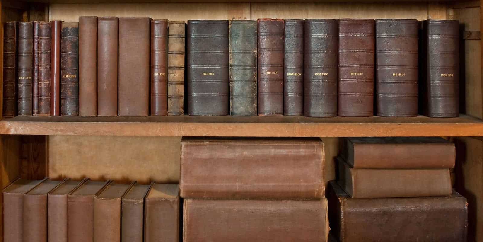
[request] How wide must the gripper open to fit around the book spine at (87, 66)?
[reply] Approx. 4.4 centimeters
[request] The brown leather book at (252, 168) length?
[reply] Approx. 35.8 centimeters
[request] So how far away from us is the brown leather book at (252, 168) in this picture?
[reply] Approx. 115.8 centimeters
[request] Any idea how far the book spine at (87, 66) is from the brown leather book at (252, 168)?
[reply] Approx. 49.1 centimeters
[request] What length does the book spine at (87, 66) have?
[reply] Approx. 25.1 centimeters
